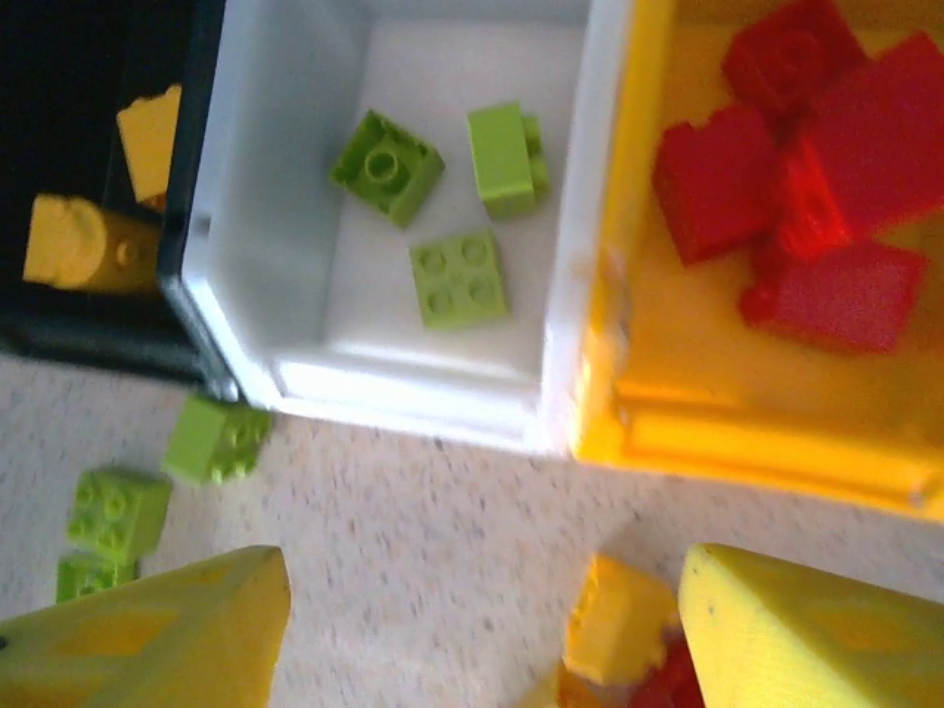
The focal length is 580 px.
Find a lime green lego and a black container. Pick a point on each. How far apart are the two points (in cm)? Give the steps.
Lime green lego: pixel (388, 168), depth ~ 22.3 cm
Black container: pixel (77, 58), depth ~ 24.5 cm
Difference in the image plane ~ 14.8 cm
Depth difference = 24.5 - 22.3 = 2.2 cm
Total distance = sqrt(difference in the image plane**2 + depth difference**2) = sqrt(14.8**2 + 2.2**2) = 15.0 cm
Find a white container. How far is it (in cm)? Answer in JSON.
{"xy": [300, 279], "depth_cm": 21.5}
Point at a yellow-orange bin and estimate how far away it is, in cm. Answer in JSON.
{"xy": [873, 449], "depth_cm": 16.7}
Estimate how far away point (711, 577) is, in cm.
8.2
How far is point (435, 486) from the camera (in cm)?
23.5
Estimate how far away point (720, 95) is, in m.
0.214
